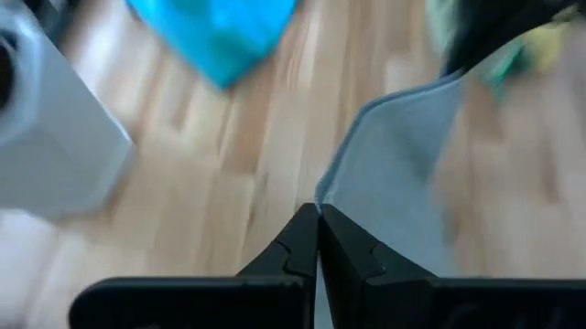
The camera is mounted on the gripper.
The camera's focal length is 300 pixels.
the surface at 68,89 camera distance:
0.219 metres.
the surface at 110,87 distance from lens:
0.348 metres.
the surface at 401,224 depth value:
0.288 metres.
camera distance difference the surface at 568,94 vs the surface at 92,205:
0.054 metres.
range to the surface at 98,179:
0.269 metres.
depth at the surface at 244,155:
0.317 metres.
